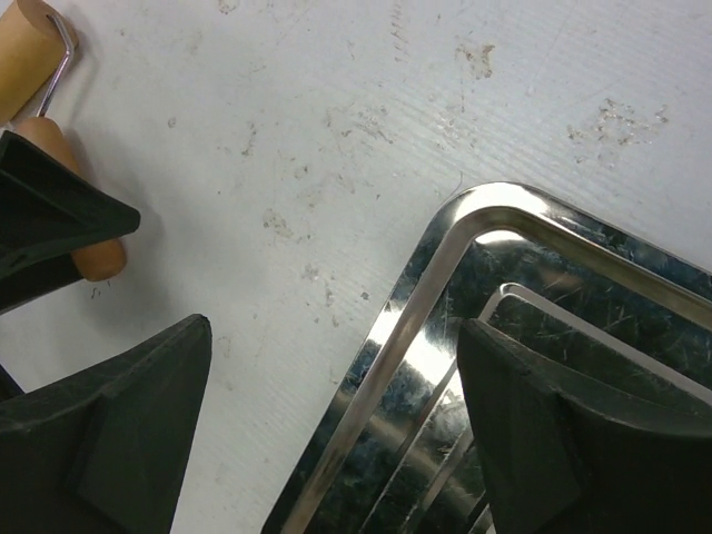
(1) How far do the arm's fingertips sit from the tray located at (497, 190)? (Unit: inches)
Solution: I estimate 4.6 inches.
